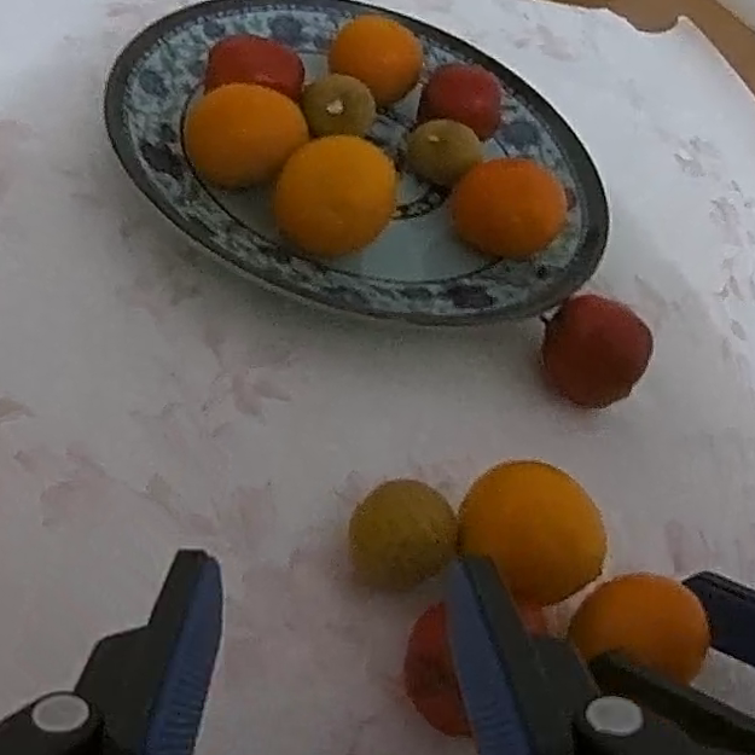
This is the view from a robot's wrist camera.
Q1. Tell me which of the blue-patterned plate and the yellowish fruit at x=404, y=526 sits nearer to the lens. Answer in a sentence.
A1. The closer one is the yellowish fruit.

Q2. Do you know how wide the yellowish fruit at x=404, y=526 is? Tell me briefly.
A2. roughly 2.3cm

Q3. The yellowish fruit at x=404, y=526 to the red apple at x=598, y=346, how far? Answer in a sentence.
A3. It's about 8.4cm.

